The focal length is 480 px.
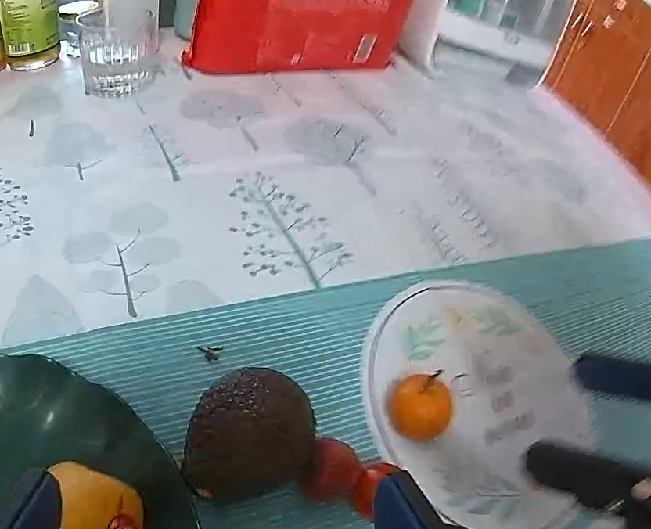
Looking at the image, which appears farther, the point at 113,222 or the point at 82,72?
the point at 82,72

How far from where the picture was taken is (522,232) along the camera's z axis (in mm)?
464

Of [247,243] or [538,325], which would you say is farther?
[538,325]

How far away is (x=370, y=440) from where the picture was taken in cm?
27.1

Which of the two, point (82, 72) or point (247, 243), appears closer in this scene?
point (247, 243)

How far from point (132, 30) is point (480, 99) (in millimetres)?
481

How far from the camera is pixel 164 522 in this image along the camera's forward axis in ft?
0.628

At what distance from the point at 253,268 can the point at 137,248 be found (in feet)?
0.275

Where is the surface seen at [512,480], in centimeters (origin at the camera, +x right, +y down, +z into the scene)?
(13.0, 13.2, 27.8)

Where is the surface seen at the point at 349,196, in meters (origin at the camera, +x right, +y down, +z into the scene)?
(0.022, -0.060, 0.419)

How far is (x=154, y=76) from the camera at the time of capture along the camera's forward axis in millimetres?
499

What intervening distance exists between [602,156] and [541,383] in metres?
0.554

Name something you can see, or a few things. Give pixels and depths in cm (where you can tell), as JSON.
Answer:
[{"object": "drinking glass", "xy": [119, 52]}, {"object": "dark avocado", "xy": [250, 436], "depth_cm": 19.9}]

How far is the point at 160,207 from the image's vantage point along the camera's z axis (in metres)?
0.354

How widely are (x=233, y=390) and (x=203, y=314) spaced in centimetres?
9.9

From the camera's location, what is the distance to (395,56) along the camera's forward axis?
0.695 metres

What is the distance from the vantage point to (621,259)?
0.505 metres

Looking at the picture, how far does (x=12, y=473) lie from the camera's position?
0.190 meters
